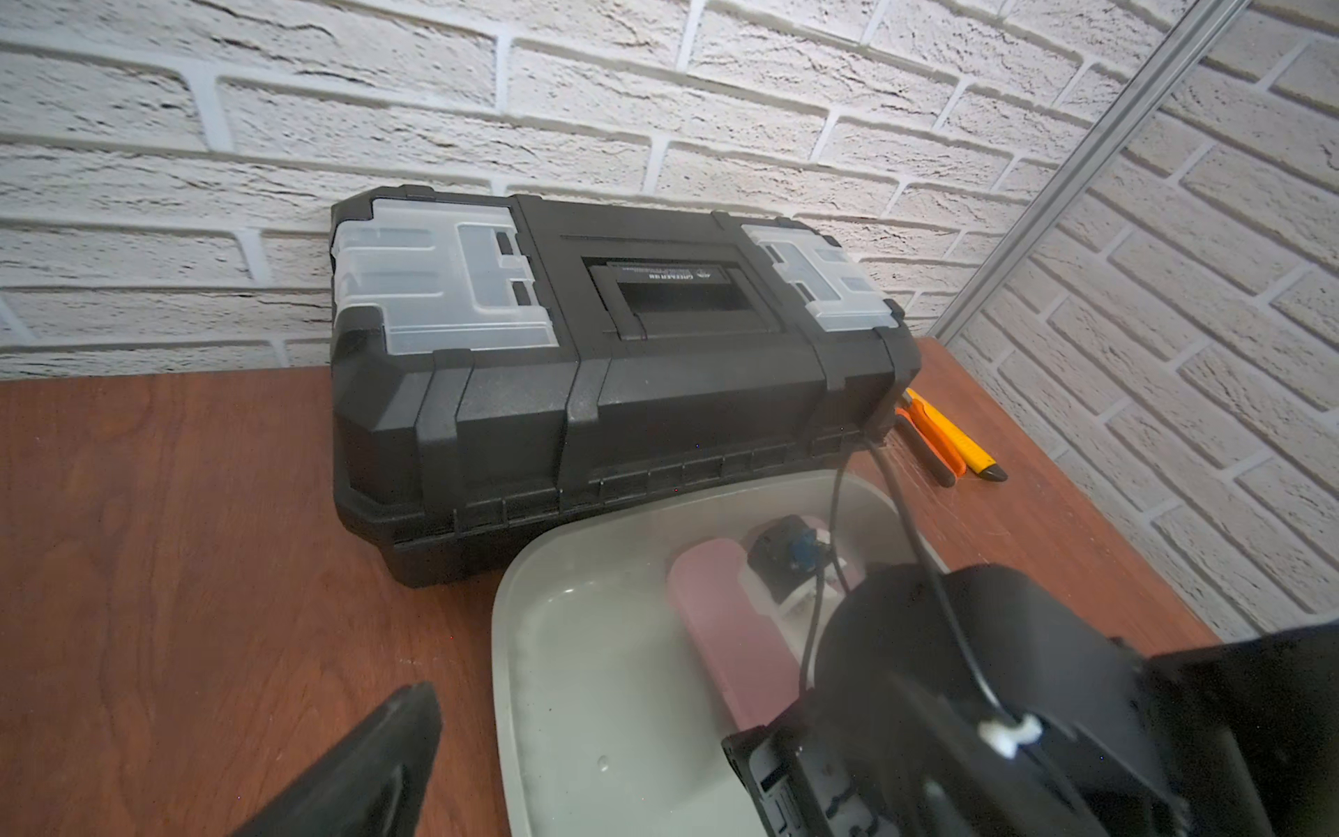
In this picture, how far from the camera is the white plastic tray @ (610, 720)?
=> 305 millimeters
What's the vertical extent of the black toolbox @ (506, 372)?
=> 181 millimeters
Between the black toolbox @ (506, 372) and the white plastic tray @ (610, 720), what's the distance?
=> 220 millimeters
